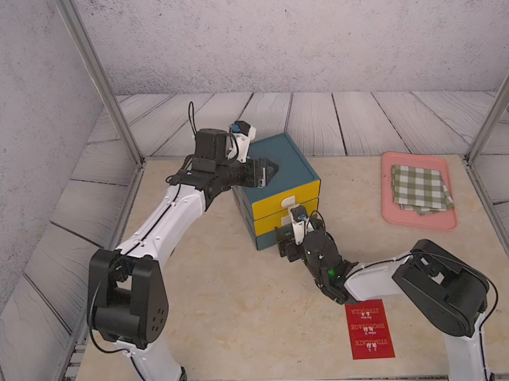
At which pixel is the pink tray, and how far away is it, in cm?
(446, 219), 106.4 cm
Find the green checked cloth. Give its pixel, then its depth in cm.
(418, 189), 112.5 cm
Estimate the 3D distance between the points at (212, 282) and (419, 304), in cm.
57.2
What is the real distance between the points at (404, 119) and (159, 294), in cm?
95.0
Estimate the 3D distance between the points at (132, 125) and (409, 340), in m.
1.037
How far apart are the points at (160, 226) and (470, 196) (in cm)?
98.3
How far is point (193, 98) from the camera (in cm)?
109.5
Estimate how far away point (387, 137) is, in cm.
121.5
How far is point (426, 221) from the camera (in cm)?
105.6
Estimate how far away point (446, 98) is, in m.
1.097
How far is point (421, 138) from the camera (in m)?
1.219
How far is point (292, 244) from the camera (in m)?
0.844
